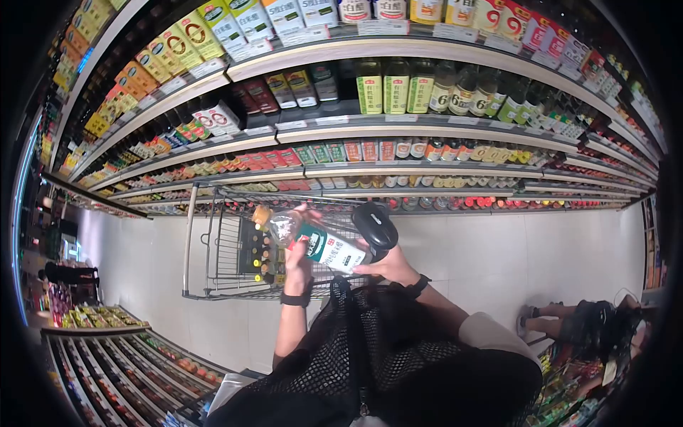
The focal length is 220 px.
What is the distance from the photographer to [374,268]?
42.2 cm

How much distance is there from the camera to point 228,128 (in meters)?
0.631

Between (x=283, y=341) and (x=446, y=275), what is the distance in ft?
4.358

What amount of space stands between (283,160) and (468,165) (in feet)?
2.573

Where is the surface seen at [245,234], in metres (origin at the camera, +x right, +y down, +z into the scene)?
(-0.442, 0.116, 0.960)

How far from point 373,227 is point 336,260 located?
0.308ft

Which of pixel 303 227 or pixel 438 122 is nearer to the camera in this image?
pixel 303 227

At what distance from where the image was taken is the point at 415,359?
220 mm

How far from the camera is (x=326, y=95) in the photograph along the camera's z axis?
59.9 cm

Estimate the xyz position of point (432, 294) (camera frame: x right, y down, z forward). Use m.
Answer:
(0.194, 0.178, 0.403)

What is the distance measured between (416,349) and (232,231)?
88.1cm

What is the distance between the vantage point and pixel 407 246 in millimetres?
1347

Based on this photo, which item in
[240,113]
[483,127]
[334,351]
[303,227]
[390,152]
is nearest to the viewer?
[334,351]

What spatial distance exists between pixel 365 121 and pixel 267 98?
31.0 centimetres

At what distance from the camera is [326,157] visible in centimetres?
84.9

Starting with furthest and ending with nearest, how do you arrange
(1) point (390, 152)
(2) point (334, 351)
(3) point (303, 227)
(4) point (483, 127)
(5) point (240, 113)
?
(1) point (390, 152) > (5) point (240, 113) > (4) point (483, 127) > (3) point (303, 227) > (2) point (334, 351)

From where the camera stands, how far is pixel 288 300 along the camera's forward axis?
1.323ft

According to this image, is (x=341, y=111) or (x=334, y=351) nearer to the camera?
(x=334, y=351)

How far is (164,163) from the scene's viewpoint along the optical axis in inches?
32.71

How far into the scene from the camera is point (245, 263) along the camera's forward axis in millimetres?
935

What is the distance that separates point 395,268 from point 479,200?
3.842 feet

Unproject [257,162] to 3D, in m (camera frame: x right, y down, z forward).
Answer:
(-0.346, -0.198, 0.874)

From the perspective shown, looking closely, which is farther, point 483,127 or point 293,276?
point 483,127
